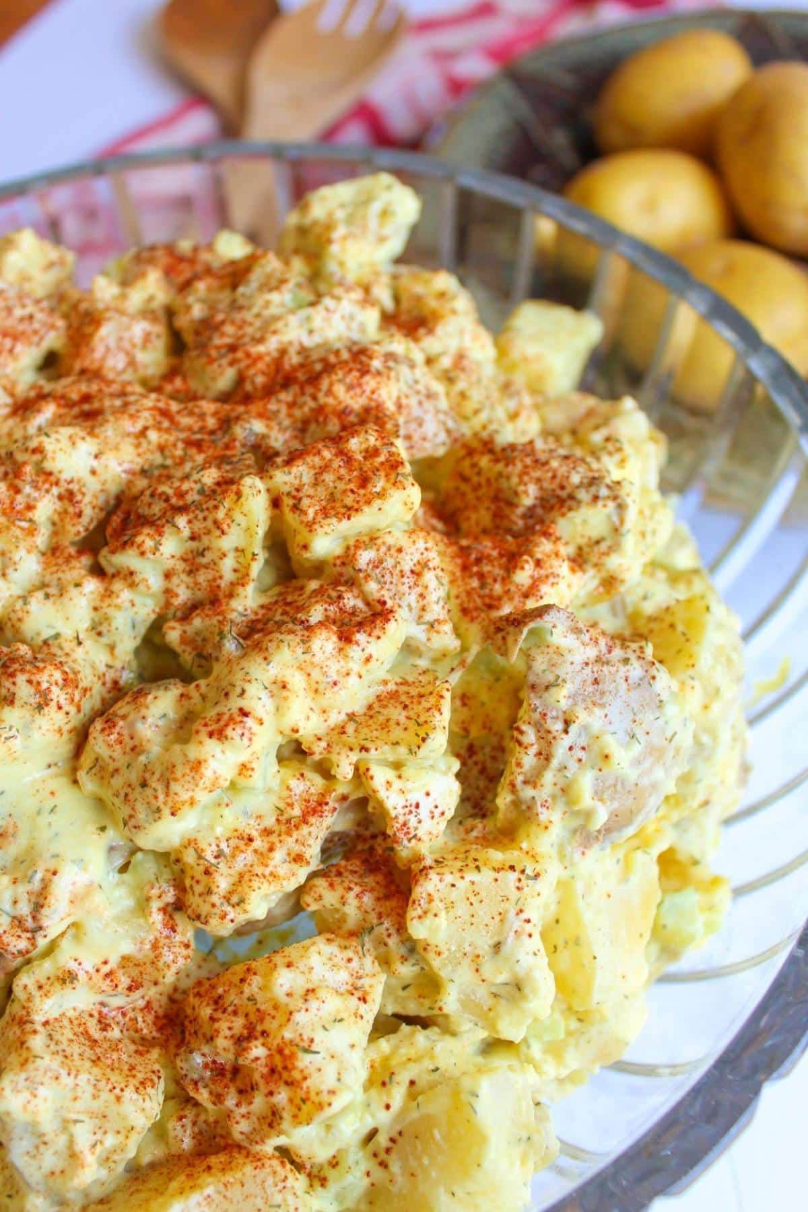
Q1. Give me the range from the camera to the yellow potato at pixel <647, 203>. Give it in centimeters.
A1. 61.7 cm

